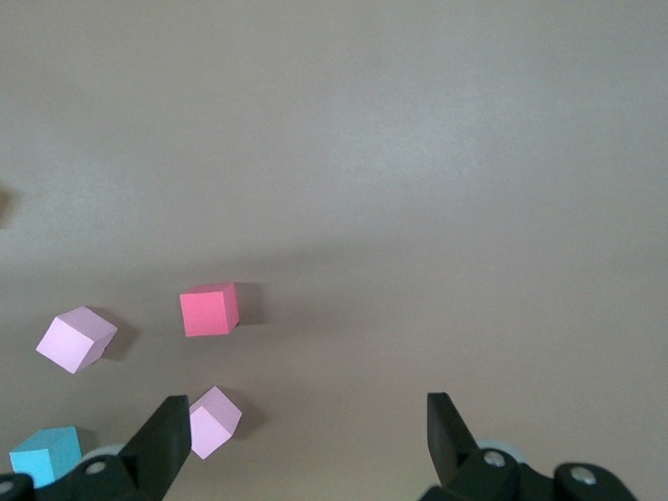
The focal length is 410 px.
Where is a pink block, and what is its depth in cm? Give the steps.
Location: (77, 336)
Edge pixels: (52, 323), (100, 354)
Size in pixels = sqrt((100 - 52)^2 + (354 - 323)^2) = 57 px
True size: about 7.7 cm
Depth = focal length * true size / size in pixels = 410 * 7.7 / 57 = 55.4 cm
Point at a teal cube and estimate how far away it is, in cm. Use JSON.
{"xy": [52, 451], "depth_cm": 58.3}
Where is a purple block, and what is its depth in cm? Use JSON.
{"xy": [214, 414], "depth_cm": 56.4}
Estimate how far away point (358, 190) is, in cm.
56.5
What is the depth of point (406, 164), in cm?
55.6
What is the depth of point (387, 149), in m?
0.554
